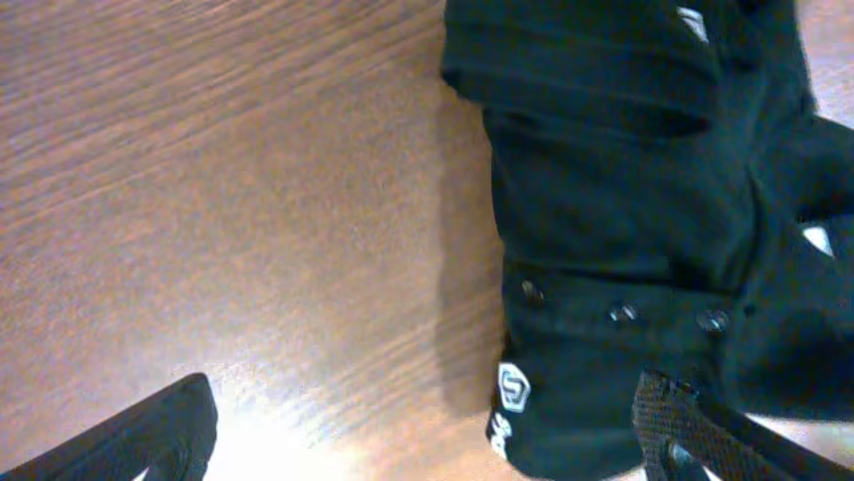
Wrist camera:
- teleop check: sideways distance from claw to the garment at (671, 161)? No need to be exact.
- 4in to the right
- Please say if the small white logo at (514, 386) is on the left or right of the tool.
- Right
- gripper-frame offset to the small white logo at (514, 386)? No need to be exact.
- 2in to the right, then 3in down, then 3in forward
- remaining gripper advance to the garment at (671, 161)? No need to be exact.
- Roughly 4in
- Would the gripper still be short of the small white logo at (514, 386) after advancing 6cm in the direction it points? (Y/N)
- Y
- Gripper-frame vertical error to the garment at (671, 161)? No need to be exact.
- 1in up
